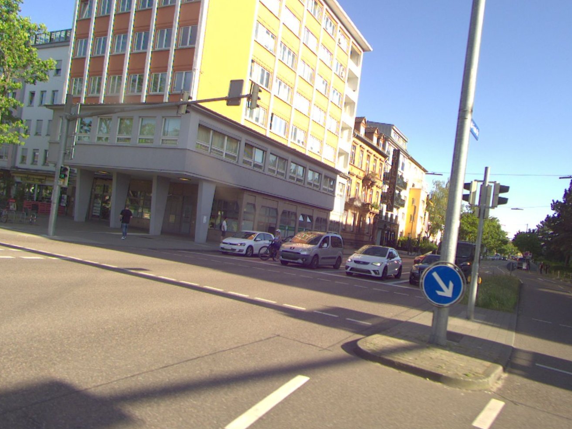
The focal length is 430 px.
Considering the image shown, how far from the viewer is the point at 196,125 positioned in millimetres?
26934

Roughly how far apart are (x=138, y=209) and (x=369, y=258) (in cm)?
2539

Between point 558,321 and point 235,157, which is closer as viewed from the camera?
point 558,321

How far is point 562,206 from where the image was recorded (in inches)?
2419

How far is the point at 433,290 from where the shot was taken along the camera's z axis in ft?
21.5

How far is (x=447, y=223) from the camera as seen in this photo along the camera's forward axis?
73708 mm

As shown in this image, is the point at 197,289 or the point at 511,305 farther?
the point at 511,305

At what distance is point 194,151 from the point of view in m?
26.8

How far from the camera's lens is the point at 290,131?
3729 centimetres

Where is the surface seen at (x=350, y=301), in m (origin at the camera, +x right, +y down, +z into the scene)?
(1.58, 2.05, 10.43)

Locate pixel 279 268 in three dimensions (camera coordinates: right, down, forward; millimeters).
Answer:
(-269, 2197, 18389)

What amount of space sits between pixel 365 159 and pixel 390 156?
33.8 feet

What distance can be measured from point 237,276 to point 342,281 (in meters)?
4.29

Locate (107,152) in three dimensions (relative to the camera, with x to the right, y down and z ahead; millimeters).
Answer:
(-12010, -4044, 29939)

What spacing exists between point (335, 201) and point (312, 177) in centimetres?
553

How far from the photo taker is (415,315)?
9.66 metres

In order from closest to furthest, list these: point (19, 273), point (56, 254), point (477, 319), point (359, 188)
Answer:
point (19, 273) → point (477, 319) → point (56, 254) → point (359, 188)

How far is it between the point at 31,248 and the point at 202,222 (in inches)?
592

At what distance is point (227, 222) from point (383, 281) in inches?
726

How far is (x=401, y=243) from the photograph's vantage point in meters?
69.8

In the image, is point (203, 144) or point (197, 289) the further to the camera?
point (203, 144)

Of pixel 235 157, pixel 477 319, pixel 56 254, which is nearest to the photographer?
pixel 477 319

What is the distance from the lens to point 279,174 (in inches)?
1445
